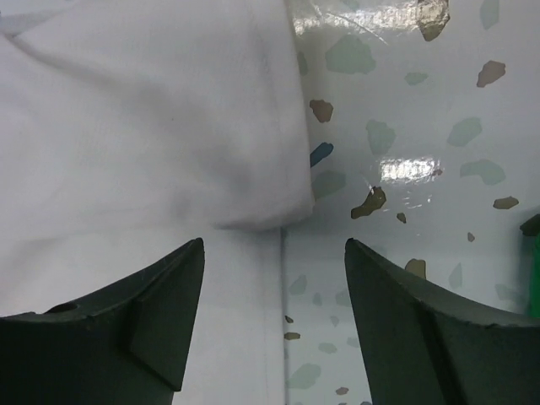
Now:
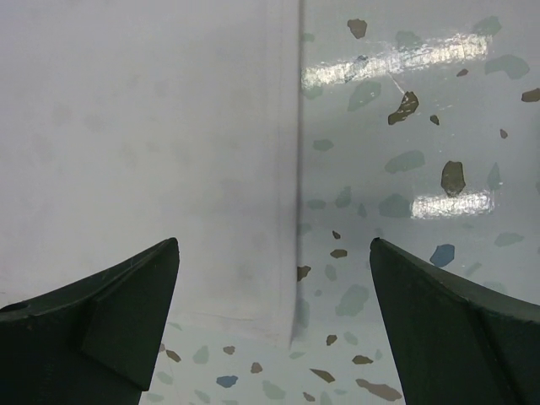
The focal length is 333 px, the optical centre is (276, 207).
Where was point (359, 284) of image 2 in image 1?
[311, 363]
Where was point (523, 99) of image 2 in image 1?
[495, 205]
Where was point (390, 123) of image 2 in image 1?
[353, 217]
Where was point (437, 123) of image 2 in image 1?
[404, 221]
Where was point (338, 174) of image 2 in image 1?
[293, 263]
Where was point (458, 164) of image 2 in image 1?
[421, 262]
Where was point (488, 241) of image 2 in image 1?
hidden
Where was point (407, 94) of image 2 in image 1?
[374, 188]
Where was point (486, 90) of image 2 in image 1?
[459, 193]
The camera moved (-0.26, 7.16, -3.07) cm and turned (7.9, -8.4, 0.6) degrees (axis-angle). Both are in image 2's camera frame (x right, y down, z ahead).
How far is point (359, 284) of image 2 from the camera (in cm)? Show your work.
Same point in image 1: (311, 363)
Lens distortion: small
Corrected for the turn = (311, 363) rotated by (-7.9, 8.4, -0.6) degrees = (369, 428)
Shift in y = 428 - 284 = 144 px
Pixels from centre = 428 - 207 = 221 px
Depth = (focal length × move down - pixels from centre × move ahead) / shift = (333 × 7.16 - 221 × (-3.07)) / 144 = (2384.28 - (-678.47)) / 144 = 3062.75 / 144 = 21.3 cm
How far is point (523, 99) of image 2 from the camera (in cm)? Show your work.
Same point in image 1: (495, 205)
Lens distortion: small
Corrected for the turn = (495, 205) rotated by (-7.9, 8.4, -0.6) degrees = (576, 251)
Shift in y = 251 - 99 = 152 px
Pixels from centre = 251 - 207 = 44 px
Depth = (focal length × move down - pixels from centre × move ahead) / shift = (333 × 7.16 - 44 × (-3.07)) / 152 = (2384.28 - (-135.08)) / 152 = 2519.36 / 152 = 16.6 cm
